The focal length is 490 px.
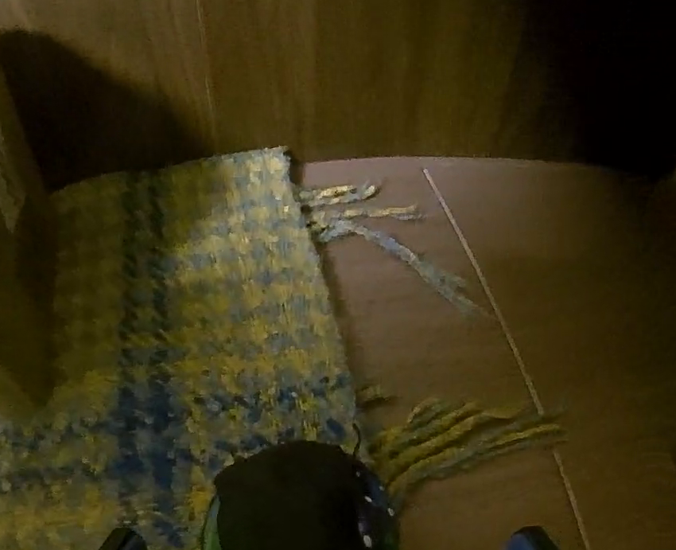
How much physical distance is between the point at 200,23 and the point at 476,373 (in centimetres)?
23.6

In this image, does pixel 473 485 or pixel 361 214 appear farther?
pixel 361 214

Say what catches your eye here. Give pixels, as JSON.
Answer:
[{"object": "dark wood wall panel", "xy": [359, 27]}]

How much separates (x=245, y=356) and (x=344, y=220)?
10.5 centimetres

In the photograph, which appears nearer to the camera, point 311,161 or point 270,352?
point 270,352

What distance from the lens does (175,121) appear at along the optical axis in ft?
0.913

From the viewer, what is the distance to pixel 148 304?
8.73 inches

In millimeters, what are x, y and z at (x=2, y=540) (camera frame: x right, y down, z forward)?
(-142, 102, 146)

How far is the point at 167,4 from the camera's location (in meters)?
0.229

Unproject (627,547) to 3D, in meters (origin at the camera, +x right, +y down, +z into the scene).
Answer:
(0.131, 0.110, 0.163)

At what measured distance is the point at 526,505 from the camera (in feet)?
0.580

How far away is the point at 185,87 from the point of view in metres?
0.267

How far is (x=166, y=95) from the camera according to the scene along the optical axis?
266mm

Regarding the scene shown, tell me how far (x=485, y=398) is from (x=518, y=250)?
0.105 m

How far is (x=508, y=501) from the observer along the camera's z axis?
6.98 inches

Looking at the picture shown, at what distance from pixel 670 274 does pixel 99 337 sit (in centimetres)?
34.4

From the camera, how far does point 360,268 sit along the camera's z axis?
0.254m
